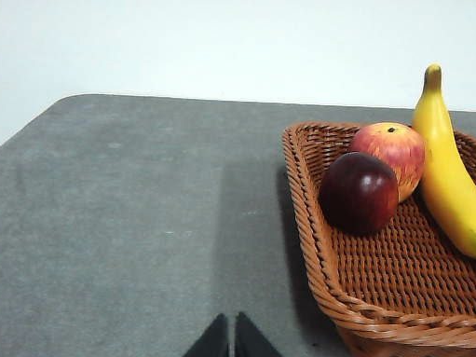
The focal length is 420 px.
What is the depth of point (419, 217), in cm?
38.4
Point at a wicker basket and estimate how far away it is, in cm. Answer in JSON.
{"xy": [410, 303], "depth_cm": 29.2}
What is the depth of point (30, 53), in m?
0.65
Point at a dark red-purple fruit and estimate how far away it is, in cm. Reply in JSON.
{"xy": [359, 196], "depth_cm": 32.8}
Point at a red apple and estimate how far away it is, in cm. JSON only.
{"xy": [391, 142], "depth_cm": 36.6}
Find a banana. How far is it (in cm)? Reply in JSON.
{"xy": [462, 210], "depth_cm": 33.2}
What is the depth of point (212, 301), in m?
0.30
